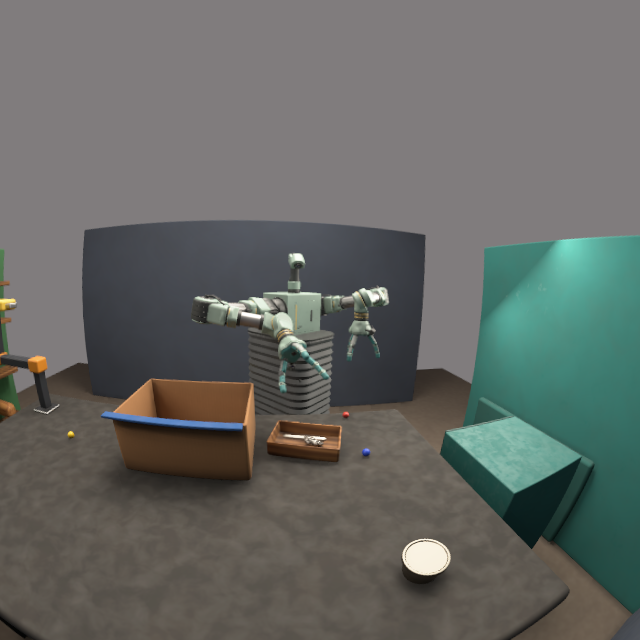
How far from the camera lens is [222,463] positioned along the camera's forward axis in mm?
632

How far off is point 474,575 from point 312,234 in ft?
8.63

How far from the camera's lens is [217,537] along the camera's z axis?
1.449 ft

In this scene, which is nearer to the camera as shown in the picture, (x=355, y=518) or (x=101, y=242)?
(x=355, y=518)

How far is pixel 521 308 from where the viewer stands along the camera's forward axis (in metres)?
1.40

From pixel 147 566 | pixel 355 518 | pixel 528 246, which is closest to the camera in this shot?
pixel 147 566

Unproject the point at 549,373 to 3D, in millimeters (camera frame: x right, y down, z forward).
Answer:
(1246, 290, 1155)

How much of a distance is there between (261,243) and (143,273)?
1.22 meters

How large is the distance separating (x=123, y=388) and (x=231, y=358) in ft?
4.36

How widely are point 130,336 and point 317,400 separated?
2.19 m

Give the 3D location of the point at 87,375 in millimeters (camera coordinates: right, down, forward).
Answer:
(-3232, 771, 2928)

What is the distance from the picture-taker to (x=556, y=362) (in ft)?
3.65

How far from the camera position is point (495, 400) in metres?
1.58

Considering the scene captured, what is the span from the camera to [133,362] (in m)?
2.46

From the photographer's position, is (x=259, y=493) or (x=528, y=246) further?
(x=528, y=246)

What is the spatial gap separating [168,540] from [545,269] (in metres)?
1.91

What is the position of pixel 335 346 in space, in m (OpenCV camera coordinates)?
(0.153, 0.261, 2.762)

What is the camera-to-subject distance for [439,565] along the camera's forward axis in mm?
334

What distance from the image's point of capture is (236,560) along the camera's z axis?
0.39 m

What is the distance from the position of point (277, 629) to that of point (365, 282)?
8.758ft

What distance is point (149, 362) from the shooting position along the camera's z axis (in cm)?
248.8

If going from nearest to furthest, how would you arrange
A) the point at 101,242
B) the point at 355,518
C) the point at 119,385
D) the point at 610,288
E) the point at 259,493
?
the point at 355,518 → the point at 259,493 → the point at 610,288 → the point at 101,242 → the point at 119,385

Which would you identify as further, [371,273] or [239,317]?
[371,273]
